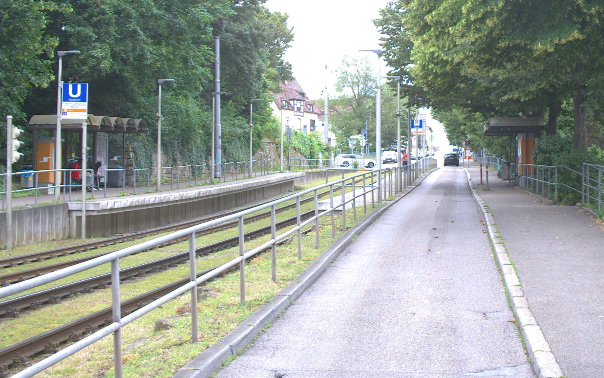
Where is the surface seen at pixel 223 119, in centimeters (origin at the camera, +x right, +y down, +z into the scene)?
(-435, -371, 6111)

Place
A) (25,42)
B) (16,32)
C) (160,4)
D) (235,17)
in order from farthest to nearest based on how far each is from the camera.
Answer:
(235,17) → (160,4) → (25,42) → (16,32)

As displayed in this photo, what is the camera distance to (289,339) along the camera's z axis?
9.63m

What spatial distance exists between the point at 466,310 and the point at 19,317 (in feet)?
19.8

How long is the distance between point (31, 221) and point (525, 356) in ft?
65.2

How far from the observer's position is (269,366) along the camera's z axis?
327 inches

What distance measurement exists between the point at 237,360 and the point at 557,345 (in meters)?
2.57

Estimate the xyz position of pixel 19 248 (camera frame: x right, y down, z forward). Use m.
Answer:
(-6.62, 1.49, 25.44)

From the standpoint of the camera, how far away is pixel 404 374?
26.1ft

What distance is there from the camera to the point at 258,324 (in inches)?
389

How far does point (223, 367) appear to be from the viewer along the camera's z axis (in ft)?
26.1

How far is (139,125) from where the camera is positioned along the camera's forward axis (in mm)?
41763

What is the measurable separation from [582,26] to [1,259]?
13278mm

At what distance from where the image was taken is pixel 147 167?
1784 inches

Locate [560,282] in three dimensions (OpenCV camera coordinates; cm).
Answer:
(305, 113, 1261)

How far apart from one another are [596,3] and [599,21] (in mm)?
321

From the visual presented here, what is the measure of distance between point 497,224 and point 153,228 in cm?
1708

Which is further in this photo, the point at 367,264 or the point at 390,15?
the point at 390,15

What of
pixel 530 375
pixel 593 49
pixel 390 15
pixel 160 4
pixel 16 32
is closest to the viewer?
pixel 530 375

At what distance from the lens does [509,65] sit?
67.4ft

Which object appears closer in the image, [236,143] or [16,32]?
[16,32]

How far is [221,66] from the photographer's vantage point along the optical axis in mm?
61228

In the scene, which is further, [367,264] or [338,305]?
[367,264]
